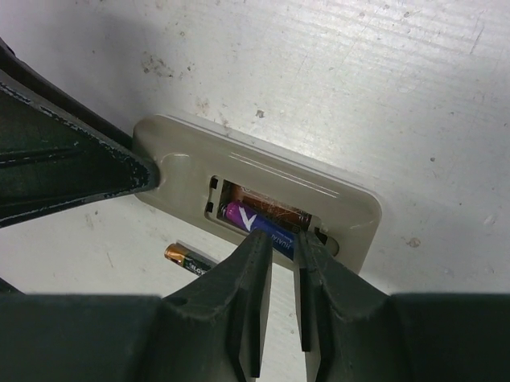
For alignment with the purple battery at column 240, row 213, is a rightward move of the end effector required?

no

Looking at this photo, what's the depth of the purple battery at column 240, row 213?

~16.5 cm

